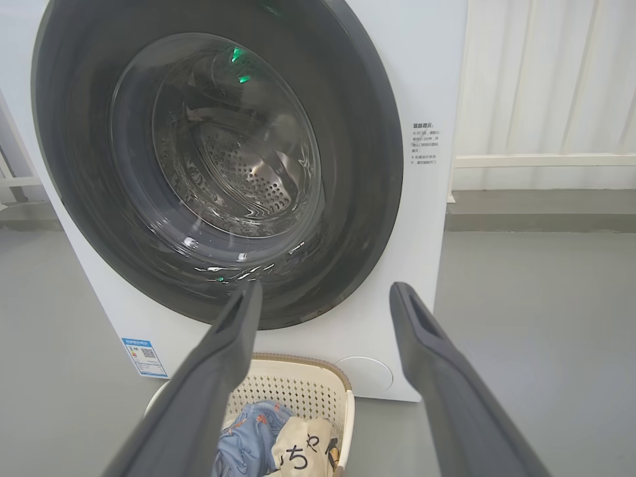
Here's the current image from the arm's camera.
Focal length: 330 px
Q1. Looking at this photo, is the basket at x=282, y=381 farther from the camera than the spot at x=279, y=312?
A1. Yes

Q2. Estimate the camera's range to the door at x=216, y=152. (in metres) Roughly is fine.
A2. Looks like 0.47m.

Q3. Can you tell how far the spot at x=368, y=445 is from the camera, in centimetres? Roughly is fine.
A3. I'd estimate 54cm.

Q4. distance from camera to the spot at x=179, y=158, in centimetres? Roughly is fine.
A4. 48cm.

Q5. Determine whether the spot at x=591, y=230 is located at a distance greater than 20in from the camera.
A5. Yes

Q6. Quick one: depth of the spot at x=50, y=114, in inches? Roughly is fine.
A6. Estimated at 16in.

